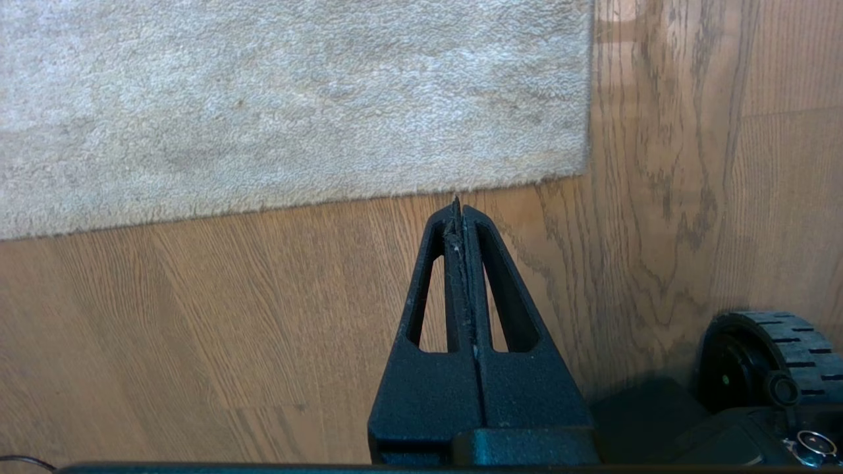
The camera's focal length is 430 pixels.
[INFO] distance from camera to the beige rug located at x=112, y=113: 431 millimetres
